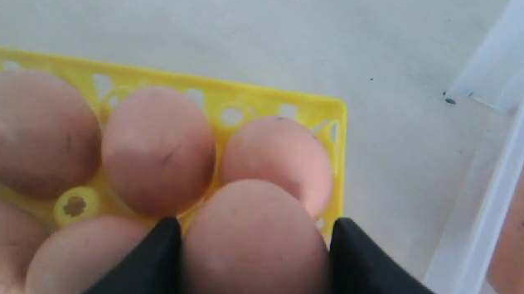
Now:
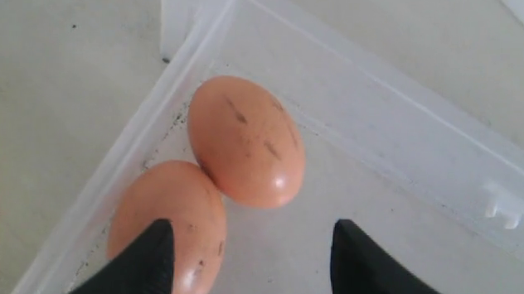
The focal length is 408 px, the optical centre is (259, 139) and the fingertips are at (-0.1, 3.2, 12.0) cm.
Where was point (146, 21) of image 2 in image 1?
[425, 73]
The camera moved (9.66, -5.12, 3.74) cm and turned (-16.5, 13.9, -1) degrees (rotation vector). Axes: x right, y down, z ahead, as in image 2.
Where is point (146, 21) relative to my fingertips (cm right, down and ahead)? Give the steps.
In image 1: (425, 73)
Lens distortion: small
Corrected for the turn = (425, 73) rotated by (16.5, -13.9, 1) degrees = (329, -46)
Disparity in x = 329 - 146 = 183 px
Pixels from centre = 329 - 259 = 70 px
Depth = (focal length * move right - pixels from centre * move ahead) / disparity = (408 * 9.66 - 70 * 3.74) / 183 = (3941.28 - 261.8) / 183 = 3679.48 / 183 = 20.1 cm
Right of the camera = (x - centre x) * depth / focal length = (146 - 259) * 20.1 / 408 = -5.6 cm
Down from the camera = (y - centre y) * depth / focal length = (21 - 139) * 20.1 / 408 = -5.8 cm
Offset = (right, down, depth) - fingertips = (-5.6, -5.8, 20.1) - (-0.1, 3.2, 12.0) = (-5.5, -9.0, 8.1) cm
Would closing now pinch that exact spot? no
